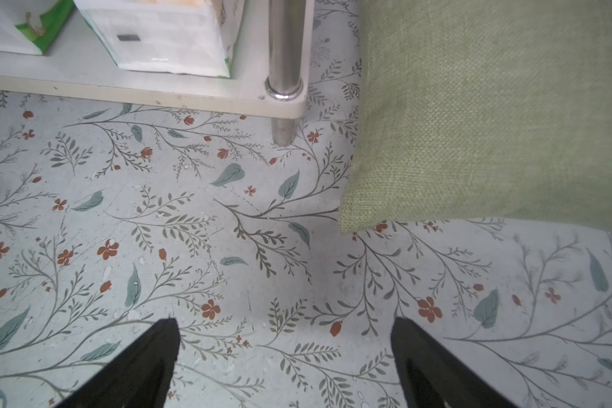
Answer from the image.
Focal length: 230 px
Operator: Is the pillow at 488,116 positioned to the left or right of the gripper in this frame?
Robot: Right
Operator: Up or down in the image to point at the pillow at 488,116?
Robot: Up
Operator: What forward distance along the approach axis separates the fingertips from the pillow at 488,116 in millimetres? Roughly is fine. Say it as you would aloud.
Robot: Seventy-three millimetres
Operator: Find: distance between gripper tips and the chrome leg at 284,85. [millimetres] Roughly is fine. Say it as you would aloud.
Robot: One hundred fifty-seven millimetres
